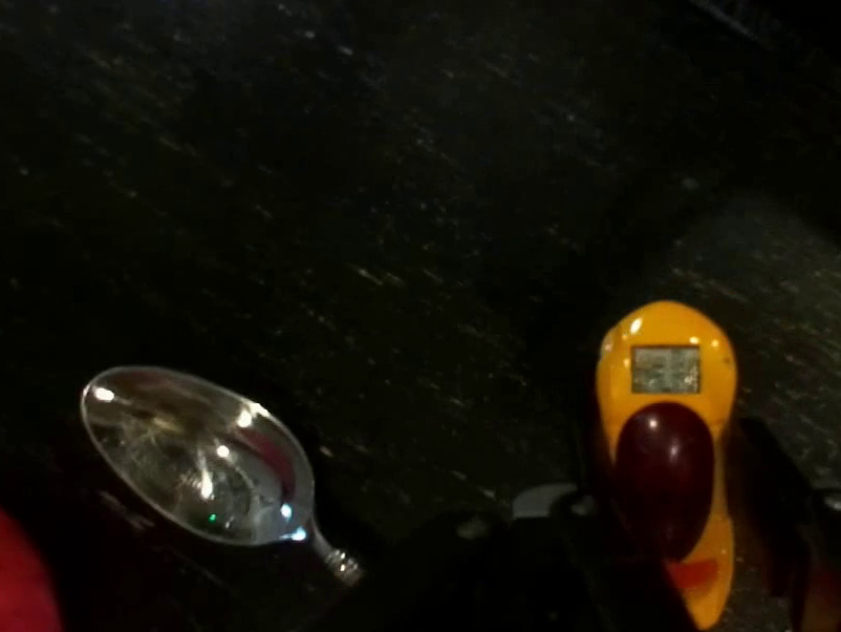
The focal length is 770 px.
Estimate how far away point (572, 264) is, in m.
0.21
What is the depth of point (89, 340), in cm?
23.7
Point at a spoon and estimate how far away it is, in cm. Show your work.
Position in the image: (197, 447)
Opposite edges: (197, 535), (259, 403)
Span in pixels = √((259 - 197)² + (535 - 403)²) = 146 px
Actual span ≈ 4.4 cm
Distance = focal length × actual span / span in pixels = 770 × 4.4 / 146 = 23.2 cm
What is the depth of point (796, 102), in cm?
20.1
